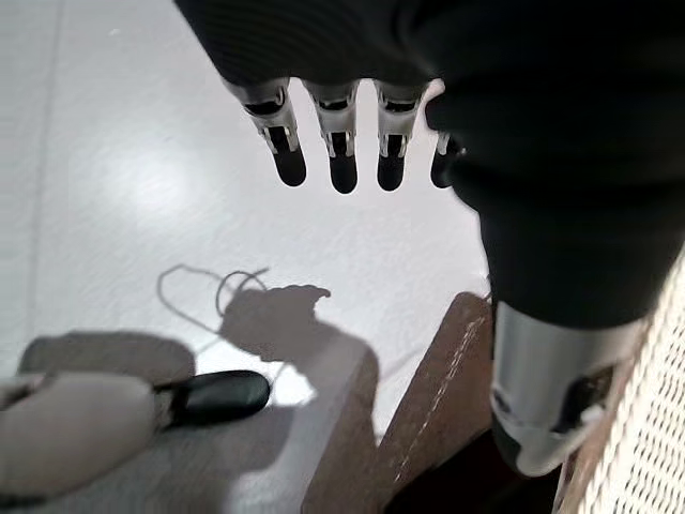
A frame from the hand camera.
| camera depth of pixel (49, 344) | 414 millimeters |
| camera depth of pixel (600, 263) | 55 millimeters |
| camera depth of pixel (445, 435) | 498 millimeters |
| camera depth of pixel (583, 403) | 71 millimeters |
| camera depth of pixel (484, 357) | 536 millimeters |
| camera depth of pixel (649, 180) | 49 millimeters |
